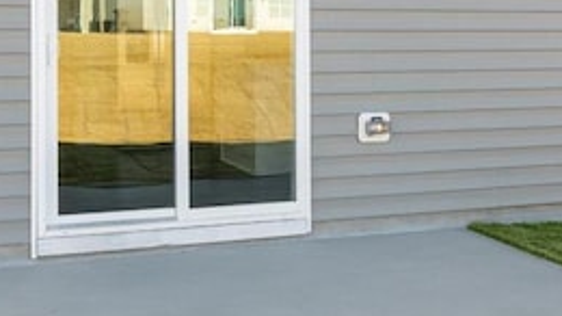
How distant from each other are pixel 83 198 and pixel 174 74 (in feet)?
2.51

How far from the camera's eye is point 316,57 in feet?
16.5

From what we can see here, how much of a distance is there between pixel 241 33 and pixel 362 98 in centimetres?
77

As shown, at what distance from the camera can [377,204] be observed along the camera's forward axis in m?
5.21

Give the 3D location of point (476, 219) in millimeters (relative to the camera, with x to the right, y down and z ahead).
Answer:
(1156, 365, 5406)

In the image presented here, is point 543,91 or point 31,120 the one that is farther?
point 543,91

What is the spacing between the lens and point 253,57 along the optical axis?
4982 millimetres

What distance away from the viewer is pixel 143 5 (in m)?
4.78

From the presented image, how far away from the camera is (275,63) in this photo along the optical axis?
5.02m

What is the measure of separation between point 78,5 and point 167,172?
0.96 m

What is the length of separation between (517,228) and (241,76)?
1.82 meters

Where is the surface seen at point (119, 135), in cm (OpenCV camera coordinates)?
(-81, -12, 480)

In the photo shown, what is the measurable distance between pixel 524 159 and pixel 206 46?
2049 mm

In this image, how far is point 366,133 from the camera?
16.8ft

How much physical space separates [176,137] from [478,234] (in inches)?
69.8

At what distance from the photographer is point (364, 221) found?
519 cm

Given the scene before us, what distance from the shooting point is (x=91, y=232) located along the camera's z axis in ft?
15.6

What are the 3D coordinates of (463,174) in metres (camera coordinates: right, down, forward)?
(1.07, 0.10, 5.37)

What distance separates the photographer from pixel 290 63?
503cm
